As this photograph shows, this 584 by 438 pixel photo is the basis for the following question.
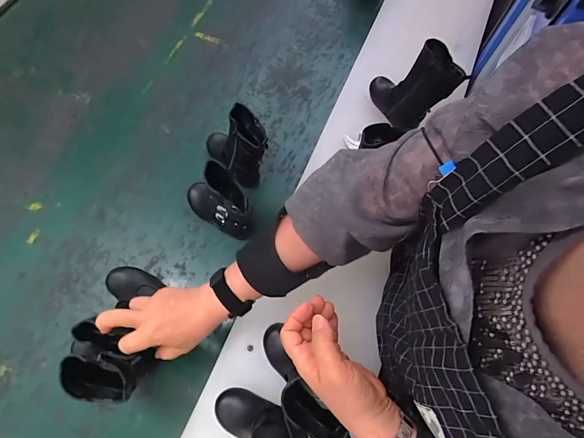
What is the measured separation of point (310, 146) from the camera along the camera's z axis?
0.75 meters

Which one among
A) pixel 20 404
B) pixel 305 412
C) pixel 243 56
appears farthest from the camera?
pixel 243 56

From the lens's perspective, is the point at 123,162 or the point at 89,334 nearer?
the point at 89,334

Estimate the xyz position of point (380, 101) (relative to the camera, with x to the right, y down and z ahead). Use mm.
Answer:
(178, -237, 704)

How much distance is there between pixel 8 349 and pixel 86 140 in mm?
419

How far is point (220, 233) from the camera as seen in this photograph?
2.176 feet

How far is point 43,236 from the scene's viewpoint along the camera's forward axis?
665 millimetres

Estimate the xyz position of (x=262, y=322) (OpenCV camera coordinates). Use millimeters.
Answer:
(-48, 166, 562)

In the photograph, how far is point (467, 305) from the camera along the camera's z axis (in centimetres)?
23.3

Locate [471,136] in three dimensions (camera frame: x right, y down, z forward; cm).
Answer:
(12.1, -5.6, 23.6)

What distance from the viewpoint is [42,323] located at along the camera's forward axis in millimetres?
602

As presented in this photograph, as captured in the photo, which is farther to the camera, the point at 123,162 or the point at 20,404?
the point at 123,162

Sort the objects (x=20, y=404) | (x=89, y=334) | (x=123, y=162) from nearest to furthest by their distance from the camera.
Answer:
(x=89, y=334), (x=20, y=404), (x=123, y=162)

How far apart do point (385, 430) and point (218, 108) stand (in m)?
0.69

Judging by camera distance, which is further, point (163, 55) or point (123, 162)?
point (163, 55)

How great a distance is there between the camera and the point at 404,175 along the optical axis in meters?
0.31

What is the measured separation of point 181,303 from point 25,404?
1.201 ft

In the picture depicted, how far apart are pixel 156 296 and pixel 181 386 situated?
0.20 metres

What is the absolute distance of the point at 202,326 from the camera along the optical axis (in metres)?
0.43

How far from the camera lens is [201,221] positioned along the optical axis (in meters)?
0.67

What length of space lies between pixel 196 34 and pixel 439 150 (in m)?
0.79

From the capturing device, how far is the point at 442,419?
0.905 feet

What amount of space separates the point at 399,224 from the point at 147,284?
43.4 cm
